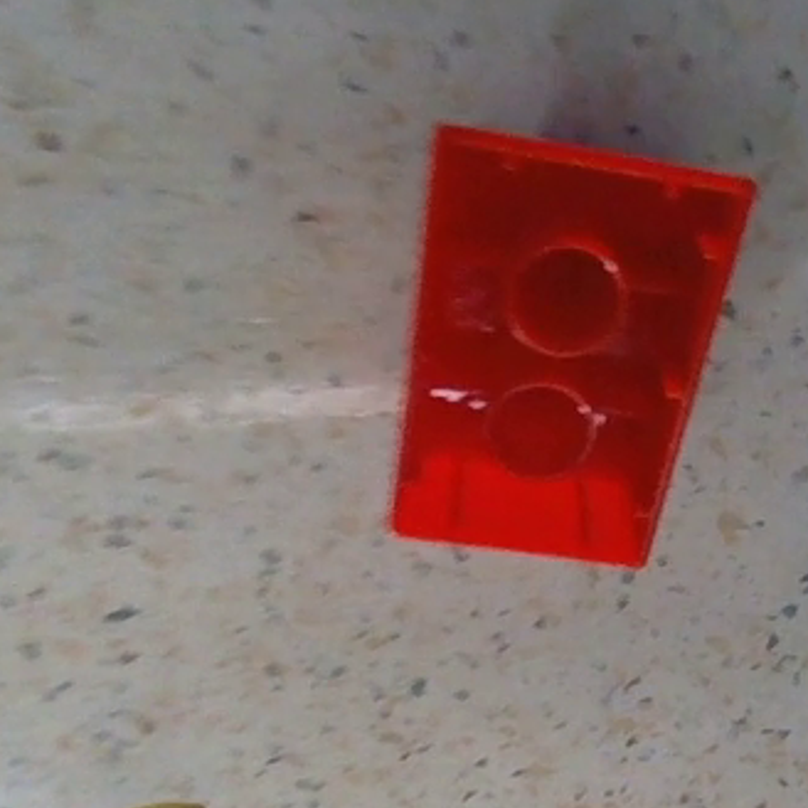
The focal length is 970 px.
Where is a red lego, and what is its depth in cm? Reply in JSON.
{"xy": [580, 262], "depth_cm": 10.1}
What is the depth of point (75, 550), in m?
0.144
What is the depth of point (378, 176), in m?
0.115
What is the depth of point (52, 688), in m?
0.159
